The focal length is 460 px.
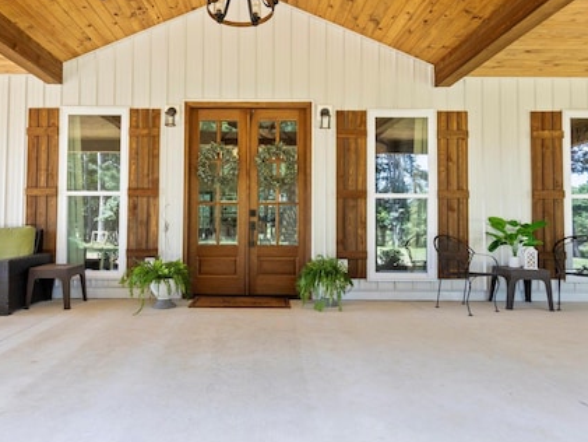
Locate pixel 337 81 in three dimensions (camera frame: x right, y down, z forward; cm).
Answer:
(52, -172, 566)

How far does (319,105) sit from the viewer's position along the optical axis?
18.4 ft

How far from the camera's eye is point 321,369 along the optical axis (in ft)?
10.2

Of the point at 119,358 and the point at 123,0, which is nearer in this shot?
the point at 119,358

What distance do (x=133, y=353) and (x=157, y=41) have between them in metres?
3.89

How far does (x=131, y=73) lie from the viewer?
5462 mm

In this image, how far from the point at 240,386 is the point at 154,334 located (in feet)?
4.59

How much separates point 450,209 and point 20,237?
510cm

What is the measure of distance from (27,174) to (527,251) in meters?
5.93

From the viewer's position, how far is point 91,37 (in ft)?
16.7

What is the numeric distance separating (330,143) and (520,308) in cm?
282

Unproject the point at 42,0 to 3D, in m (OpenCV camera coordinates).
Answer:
(-2.41, -2.11, 4.12)

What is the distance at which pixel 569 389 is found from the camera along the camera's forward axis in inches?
114

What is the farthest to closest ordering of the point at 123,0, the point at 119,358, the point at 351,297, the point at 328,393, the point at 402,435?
the point at 351,297 → the point at 123,0 → the point at 119,358 → the point at 328,393 → the point at 402,435

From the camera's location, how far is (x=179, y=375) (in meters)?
2.89

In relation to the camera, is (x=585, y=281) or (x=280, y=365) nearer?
(x=280, y=365)

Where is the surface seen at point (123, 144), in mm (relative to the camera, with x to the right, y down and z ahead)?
(-2103, -939, 5452)

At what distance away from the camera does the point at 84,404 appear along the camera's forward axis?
239cm

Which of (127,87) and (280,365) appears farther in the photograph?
(127,87)

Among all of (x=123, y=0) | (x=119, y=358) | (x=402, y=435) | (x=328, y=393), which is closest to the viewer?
(x=402, y=435)

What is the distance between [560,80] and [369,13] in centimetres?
264

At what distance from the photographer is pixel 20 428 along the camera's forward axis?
6.90 ft

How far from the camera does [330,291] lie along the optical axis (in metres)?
5.11
